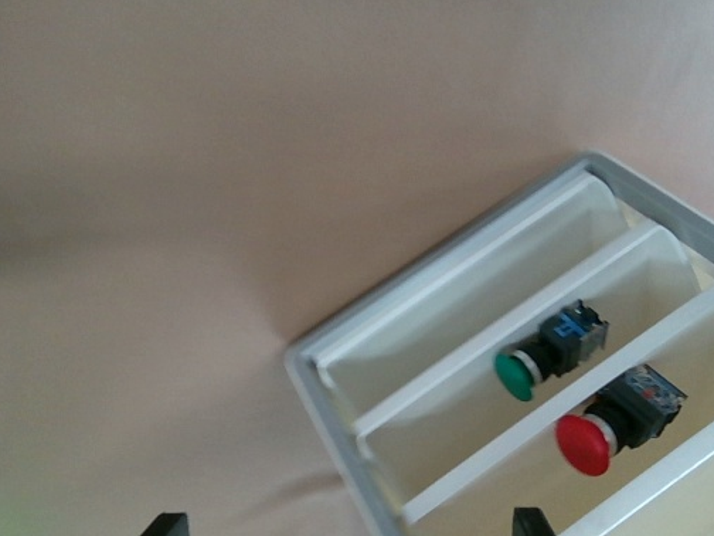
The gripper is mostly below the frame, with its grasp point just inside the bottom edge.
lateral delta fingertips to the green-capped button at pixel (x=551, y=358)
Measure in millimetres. Best guess: 122 mm right.
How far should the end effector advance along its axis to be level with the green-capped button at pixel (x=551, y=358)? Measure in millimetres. Close to 215 mm.
